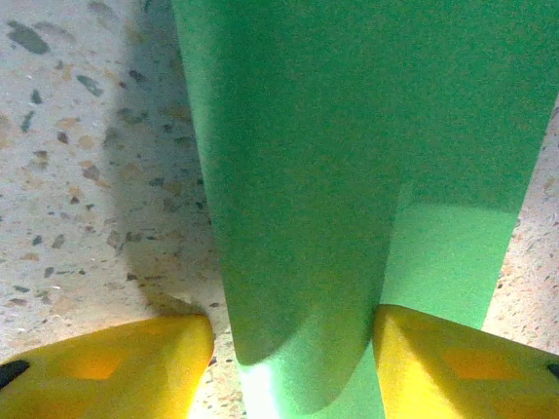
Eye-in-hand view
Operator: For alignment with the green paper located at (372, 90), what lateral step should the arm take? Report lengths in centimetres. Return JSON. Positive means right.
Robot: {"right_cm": 1.6}
